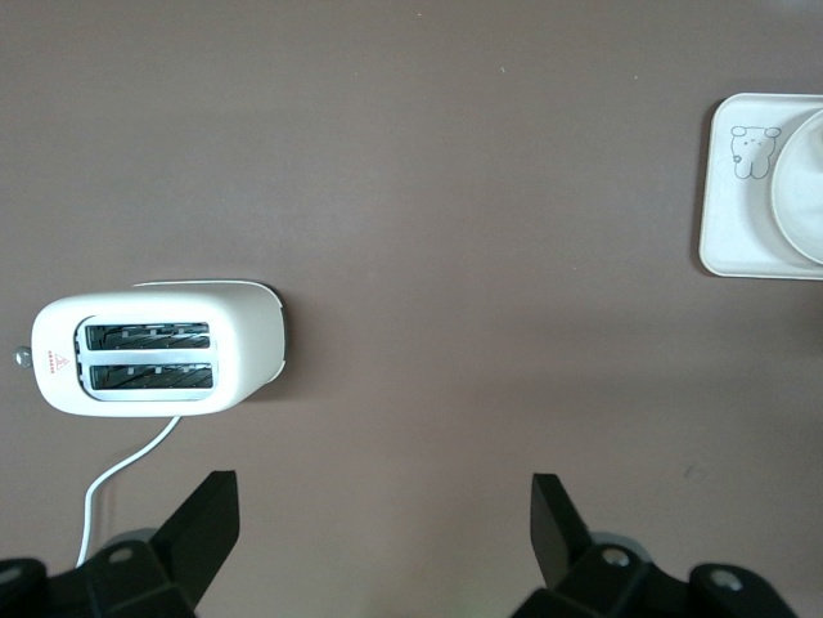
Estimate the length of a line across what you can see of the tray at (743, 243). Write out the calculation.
Actual size ≈ 22.2 cm
Edges: (761, 94), (761, 277)
Apparent size = 277 - 94 = 183 px
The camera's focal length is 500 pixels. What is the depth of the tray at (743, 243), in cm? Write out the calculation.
Depth = focal length · actual size / apparent size = 500 · 22.2 / 183 = 60.7 cm
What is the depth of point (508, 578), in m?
0.69
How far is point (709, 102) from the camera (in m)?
0.61
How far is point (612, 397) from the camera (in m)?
0.65
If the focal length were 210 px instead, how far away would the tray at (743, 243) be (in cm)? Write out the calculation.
Depth = focal length · actual size / apparent size = 210 · 22.2 / 183 = 25.5 cm
